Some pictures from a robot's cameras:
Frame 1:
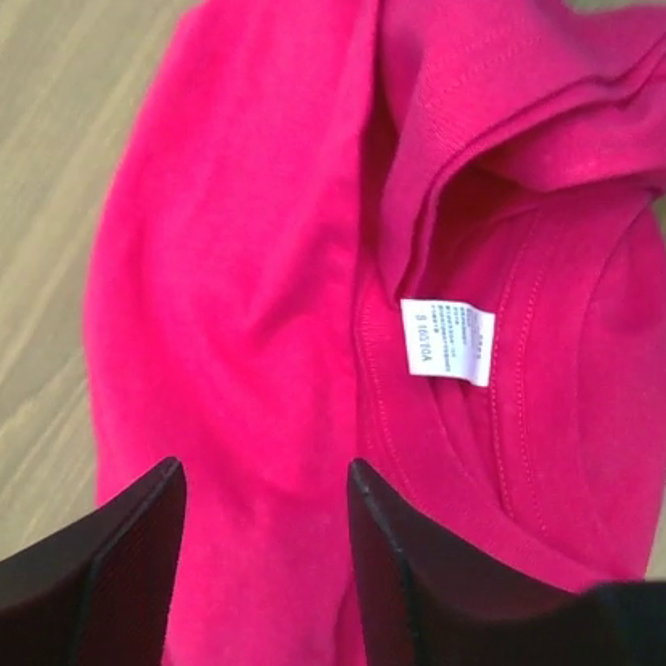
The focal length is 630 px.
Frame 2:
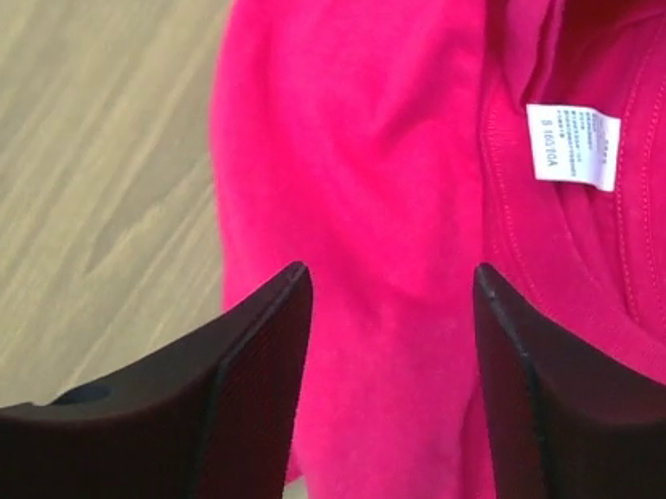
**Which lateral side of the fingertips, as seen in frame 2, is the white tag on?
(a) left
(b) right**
b

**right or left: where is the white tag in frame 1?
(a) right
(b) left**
a

